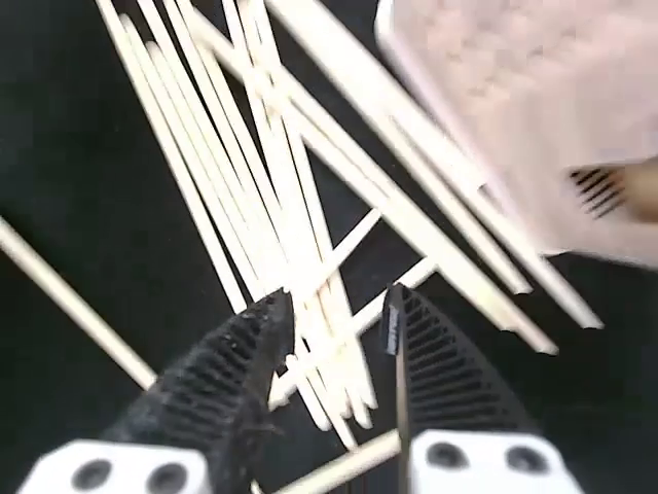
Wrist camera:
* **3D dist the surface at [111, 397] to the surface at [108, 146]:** 11 cm.
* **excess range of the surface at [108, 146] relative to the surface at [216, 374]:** 10 cm.
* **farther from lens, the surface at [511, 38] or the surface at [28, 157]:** The surface at [28, 157].
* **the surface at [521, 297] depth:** 21 cm.
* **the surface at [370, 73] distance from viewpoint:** 20 cm.
